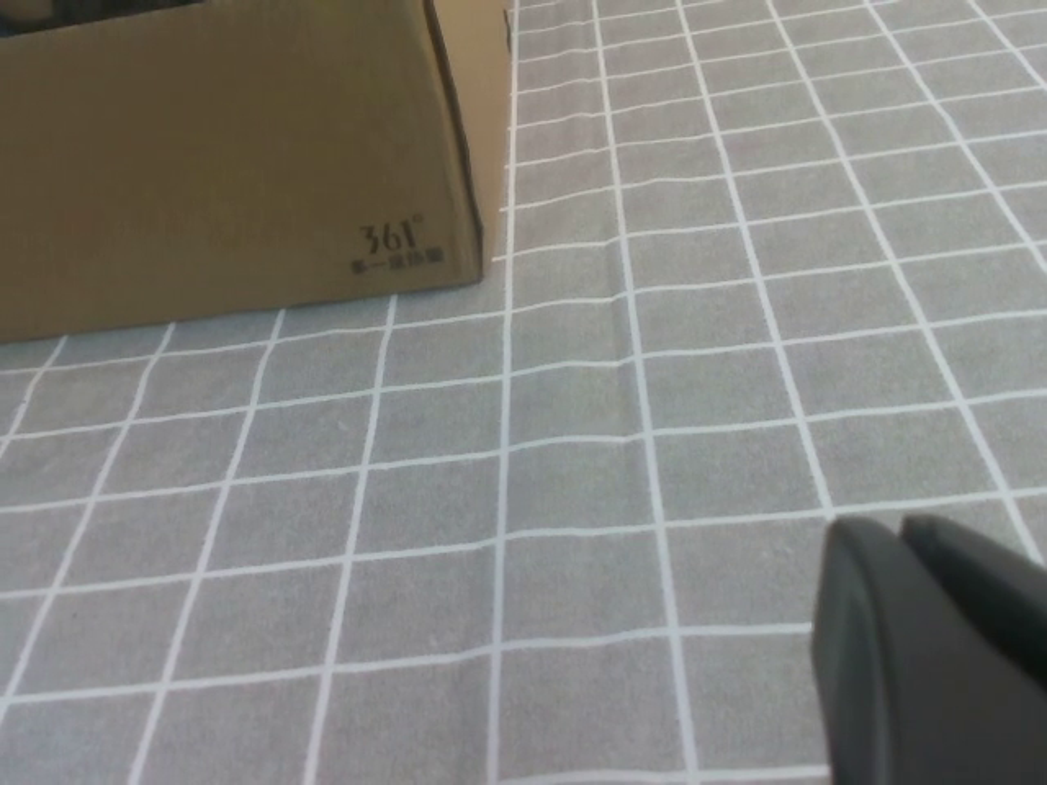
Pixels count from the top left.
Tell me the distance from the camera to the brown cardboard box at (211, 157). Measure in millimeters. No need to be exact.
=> approx. 361 mm
